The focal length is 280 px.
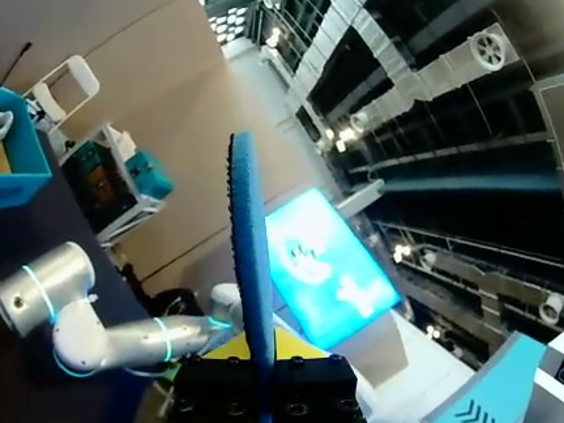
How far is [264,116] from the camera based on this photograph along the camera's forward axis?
2.43m

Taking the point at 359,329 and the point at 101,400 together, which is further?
the point at 359,329

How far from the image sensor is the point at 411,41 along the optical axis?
334.2cm

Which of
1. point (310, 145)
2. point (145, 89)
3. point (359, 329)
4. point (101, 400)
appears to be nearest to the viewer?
point (101, 400)

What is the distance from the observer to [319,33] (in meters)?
4.54

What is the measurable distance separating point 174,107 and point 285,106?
5.48 metres

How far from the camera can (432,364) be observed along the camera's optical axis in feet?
7.51

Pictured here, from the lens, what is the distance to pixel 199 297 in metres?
2.19

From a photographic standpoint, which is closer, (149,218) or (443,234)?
(149,218)

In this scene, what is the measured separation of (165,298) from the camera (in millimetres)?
1565

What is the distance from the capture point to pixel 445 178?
429.6 centimetres

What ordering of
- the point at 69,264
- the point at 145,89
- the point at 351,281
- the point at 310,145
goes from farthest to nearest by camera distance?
the point at 310,145 > the point at 145,89 > the point at 351,281 > the point at 69,264

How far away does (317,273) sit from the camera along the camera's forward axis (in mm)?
1753

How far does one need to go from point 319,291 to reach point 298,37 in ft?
19.29

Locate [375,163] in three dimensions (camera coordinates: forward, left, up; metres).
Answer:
(6.538, -2.320, 1.191)

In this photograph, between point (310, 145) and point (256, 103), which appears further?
point (310, 145)

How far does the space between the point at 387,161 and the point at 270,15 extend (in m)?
4.50

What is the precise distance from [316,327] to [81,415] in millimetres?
1441

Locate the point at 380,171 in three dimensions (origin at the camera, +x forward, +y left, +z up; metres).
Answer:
(6.416, -2.407, 0.981)

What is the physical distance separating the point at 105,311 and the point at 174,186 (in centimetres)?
170.6

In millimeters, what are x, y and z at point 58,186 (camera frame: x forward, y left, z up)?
(736, 783, 100)

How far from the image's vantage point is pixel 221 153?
233.7 cm

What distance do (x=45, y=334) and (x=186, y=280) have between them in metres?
1.86
